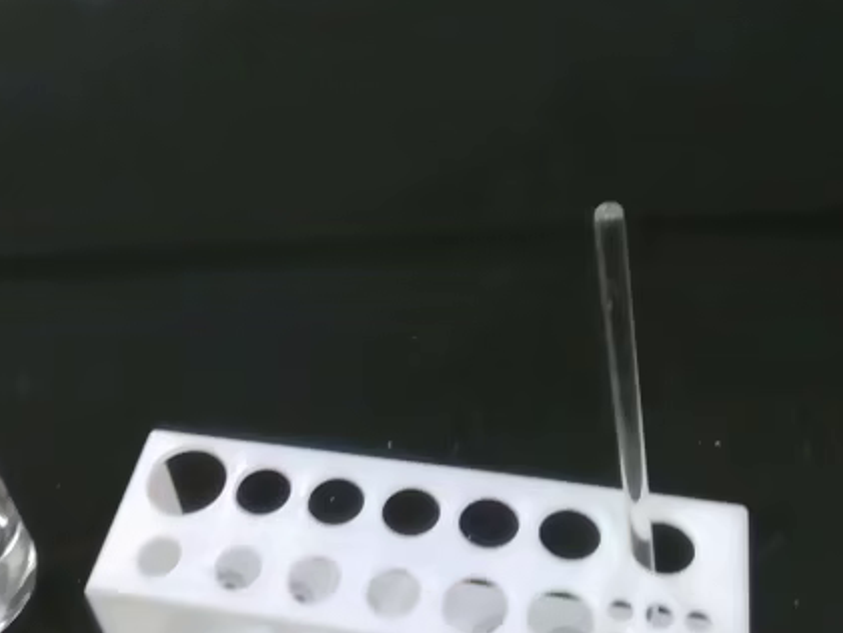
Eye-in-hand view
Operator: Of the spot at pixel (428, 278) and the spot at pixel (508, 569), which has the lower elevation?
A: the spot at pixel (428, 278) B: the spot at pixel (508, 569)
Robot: A
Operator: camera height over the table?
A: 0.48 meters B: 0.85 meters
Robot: A
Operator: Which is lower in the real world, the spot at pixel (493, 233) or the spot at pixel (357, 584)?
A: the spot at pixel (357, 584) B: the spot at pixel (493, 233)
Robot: B
